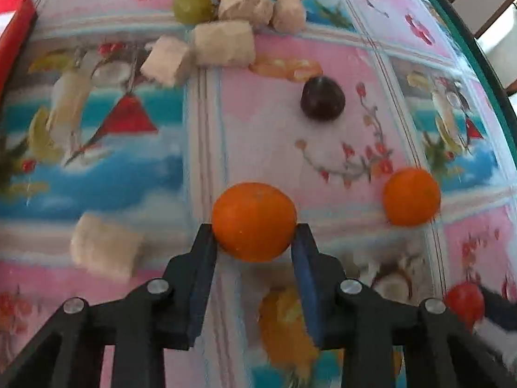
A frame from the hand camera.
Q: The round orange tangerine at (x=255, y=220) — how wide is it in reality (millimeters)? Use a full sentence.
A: To grasp the round orange tangerine at (x=255, y=220), the gripper must open about 34 mm.
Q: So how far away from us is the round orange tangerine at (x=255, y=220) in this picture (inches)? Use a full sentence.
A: The estimated depth of the round orange tangerine at (x=255, y=220) from the camera is 4.1 in.
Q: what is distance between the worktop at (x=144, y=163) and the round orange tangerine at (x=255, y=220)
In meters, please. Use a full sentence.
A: The distance of the worktop at (x=144, y=163) from the round orange tangerine at (x=255, y=220) is about 0.065 m.
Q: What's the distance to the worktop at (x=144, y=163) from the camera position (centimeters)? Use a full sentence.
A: In this image, the depth of the worktop at (x=144, y=163) is roughly 13.4 cm.
